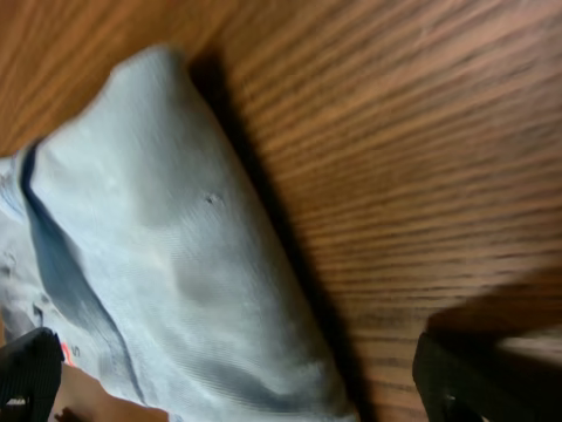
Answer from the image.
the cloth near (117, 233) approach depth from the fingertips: 4.6 cm.
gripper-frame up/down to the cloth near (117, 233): 0.8 cm up.
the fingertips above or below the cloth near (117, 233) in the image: Below.
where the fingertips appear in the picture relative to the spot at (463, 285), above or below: Below.
